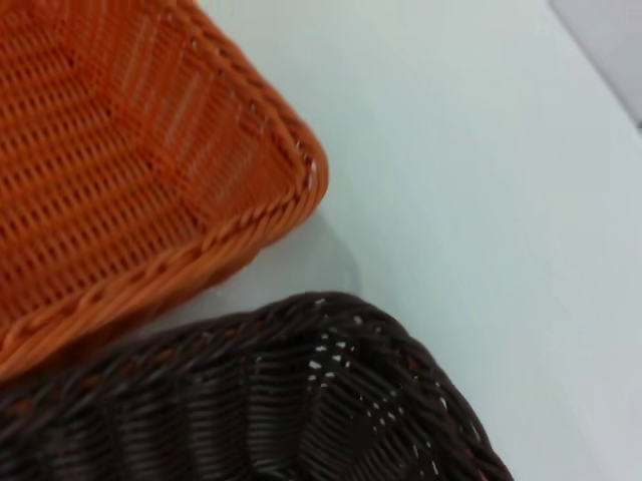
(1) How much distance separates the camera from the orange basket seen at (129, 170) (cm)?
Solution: Approximately 33.1 cm.
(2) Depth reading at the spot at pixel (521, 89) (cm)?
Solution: Approximately 45.1 cm.
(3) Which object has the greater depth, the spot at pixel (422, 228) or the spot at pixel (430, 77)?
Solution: The spot at pixel (430, 77).
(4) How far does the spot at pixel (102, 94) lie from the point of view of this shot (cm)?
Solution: Approximately 35.2 cm.
